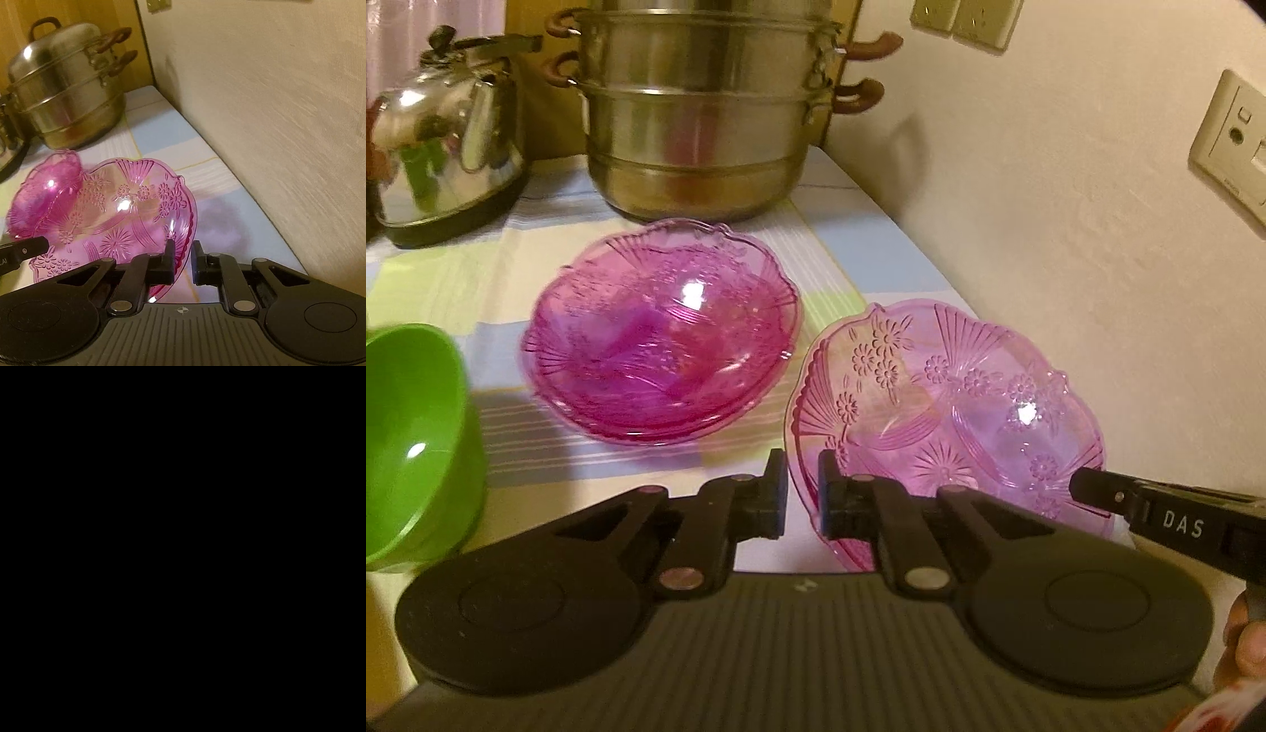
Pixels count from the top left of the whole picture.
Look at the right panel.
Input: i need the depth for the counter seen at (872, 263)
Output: Around 432 millimetres
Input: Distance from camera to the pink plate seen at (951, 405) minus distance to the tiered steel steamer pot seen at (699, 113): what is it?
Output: Around -72 millimetres
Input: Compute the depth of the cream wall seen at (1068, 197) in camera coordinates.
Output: Around 292 millimetres
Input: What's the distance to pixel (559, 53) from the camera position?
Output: Around 353 millimetres
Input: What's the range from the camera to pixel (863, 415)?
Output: Around 221 millimetres
